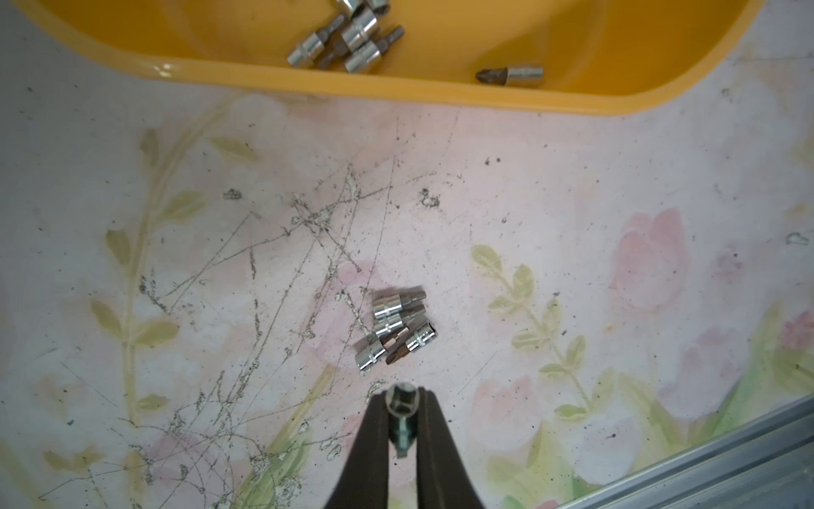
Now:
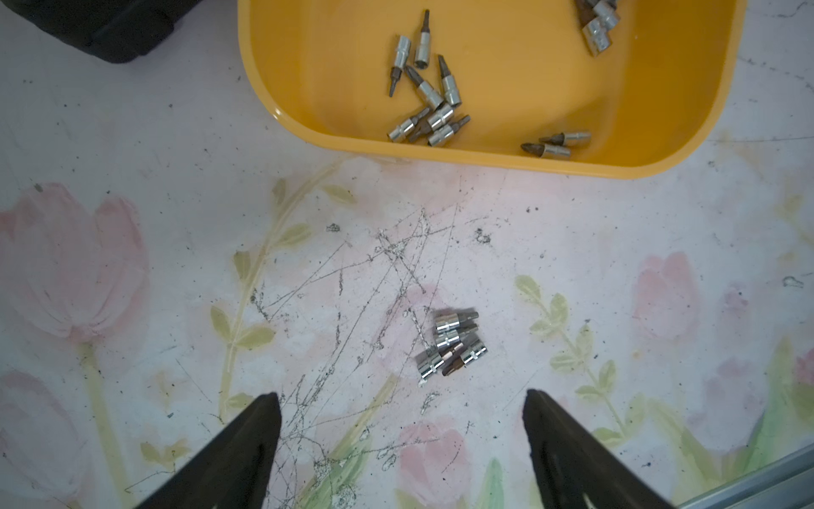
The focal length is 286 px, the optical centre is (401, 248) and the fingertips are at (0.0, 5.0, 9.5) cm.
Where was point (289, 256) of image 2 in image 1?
[180, 234]
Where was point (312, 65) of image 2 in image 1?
out of view
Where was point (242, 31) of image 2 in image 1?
out of view
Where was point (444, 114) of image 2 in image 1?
[365, 24]
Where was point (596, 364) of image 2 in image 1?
[564, 340]
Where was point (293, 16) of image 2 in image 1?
out of view
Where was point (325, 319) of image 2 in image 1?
[239, 308]
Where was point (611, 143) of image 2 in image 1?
[597, 65]
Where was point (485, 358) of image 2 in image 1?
[436, 342]
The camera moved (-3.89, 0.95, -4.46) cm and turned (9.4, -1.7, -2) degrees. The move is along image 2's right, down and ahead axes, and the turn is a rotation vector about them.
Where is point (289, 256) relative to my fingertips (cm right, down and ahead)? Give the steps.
In image 1: (180, 234)
Lens distortion: small
Without the rotation = (180, 234) rotated by (-9.4, 1.7, 2) degrees = (192, 273)
Disparity in x = 192 - 289 = -97 px
Pixels from centre = 192 - 401 = -209 px
Depth = (focal length × move right - pixels from centre × move ahead) / disparity = (286 × (-3.89) - (-209) × (-4.46)) / (-97) = (-1112.54 - 932.14) / (-97) = -2044.68 / (-97) = 21.1 cm
Right of the camera = (x - centre x) × depth / focal length = (289 - 401) × 21.1 / 286 = -8.3 cm
Down from the camera = (y - centre y) × depth / focal length = (256 - 248) × 21.1 / 286 = 0.6 cm
From the fingertips = (right, down, depth) - fingertips = (-8.3, 0.6, 21.1) - (0.0, 5.0, 9.5) = (-8.3, -4.4, 11.6) cm
Between the fingers? no
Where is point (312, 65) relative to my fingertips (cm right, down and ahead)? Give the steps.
In image 1: out of view, so can't triangulate
Depth by eye ≈ 19.1 cm
Right of the camera ≈ -6.0 cm
Down from the camera ≈ -11.5 cm
From the fingertips = (right, down, depth) - fingertips = (-6.0, -11.5, 19.1) - (0.0, 5.0, 9.5) = (-6.0, -16.5, 9.6) cm
Between the fingers? no
